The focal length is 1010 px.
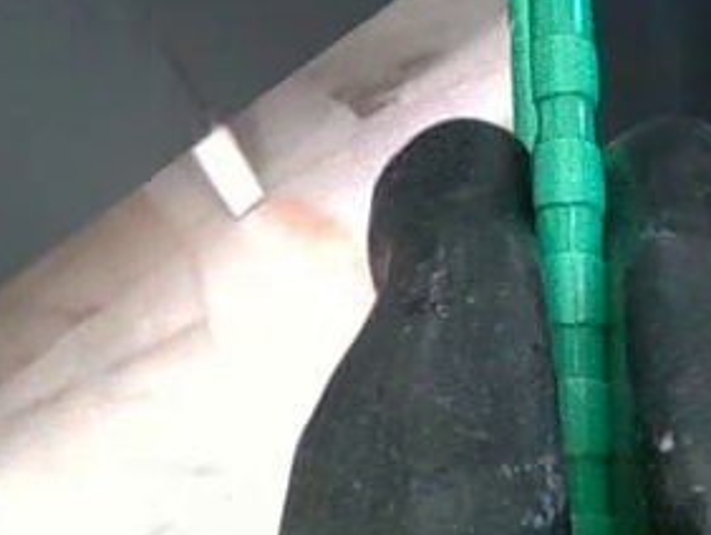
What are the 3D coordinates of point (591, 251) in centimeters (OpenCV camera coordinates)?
(1.9, -0.1, 8.1)

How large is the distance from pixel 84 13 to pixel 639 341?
2.192 ft

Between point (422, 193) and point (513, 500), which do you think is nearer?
point (513, 500)

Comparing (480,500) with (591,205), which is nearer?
(480,500)

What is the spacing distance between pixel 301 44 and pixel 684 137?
76.6cm

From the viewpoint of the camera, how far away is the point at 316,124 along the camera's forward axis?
1088mm

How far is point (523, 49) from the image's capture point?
0.092 metres

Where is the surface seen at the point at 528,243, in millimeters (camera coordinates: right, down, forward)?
(14, -2, 79)

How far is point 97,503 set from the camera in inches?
36.27

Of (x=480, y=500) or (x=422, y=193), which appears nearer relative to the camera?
(x=480, y=500)

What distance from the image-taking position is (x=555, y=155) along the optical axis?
0.279ft

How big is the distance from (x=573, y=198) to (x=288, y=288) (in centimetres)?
90.5

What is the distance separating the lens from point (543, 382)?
2.61 inches

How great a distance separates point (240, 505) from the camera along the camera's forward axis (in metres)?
0.884

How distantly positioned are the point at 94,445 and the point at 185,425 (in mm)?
84

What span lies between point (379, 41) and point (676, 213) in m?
1.084

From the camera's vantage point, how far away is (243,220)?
1.044 metres

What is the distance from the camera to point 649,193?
8.1cm

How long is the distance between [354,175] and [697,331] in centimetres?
98.0

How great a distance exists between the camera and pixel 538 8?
9.0cm

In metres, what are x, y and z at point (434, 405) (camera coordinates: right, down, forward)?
(0.005, 0.008, 0.062)
